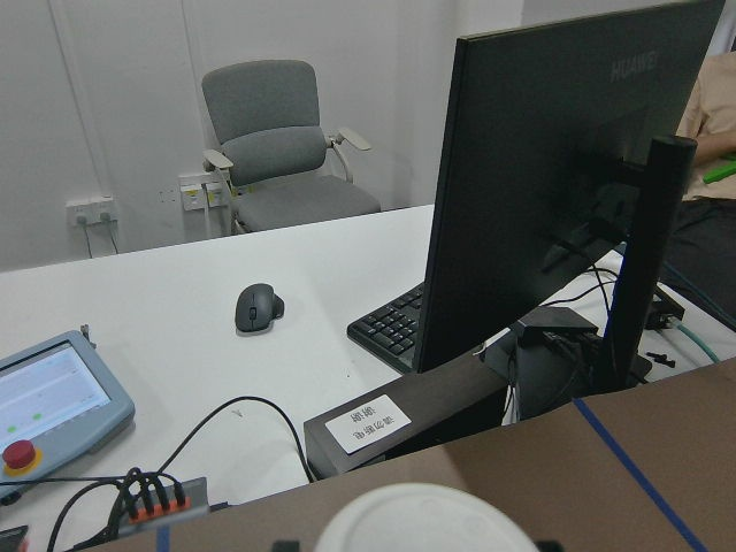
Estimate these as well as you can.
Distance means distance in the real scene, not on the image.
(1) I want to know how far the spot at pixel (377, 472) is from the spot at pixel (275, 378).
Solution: ~28.7 centimeters
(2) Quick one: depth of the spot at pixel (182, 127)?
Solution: ~208.7 centimeters
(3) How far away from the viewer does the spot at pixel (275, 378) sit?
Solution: ~72.4 centimeters
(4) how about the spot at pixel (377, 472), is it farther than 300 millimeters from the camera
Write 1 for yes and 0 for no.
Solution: 1
